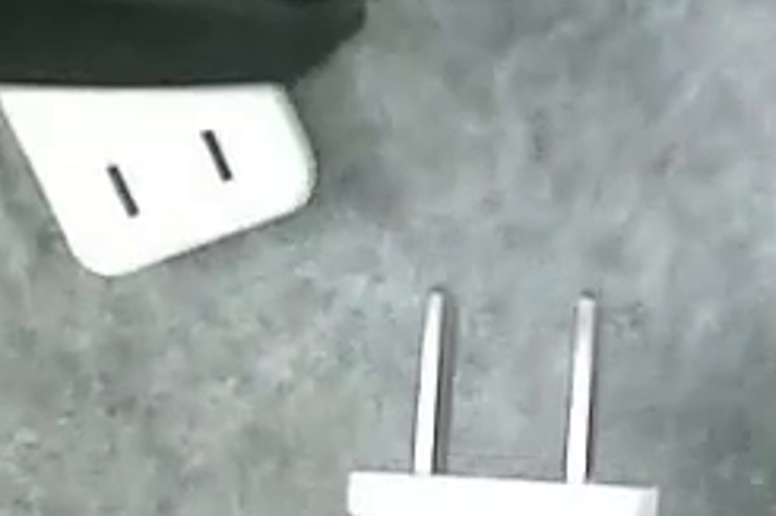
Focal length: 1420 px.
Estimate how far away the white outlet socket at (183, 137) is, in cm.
16.7
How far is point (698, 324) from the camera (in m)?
0.21
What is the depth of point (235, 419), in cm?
20.4
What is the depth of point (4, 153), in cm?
18.7
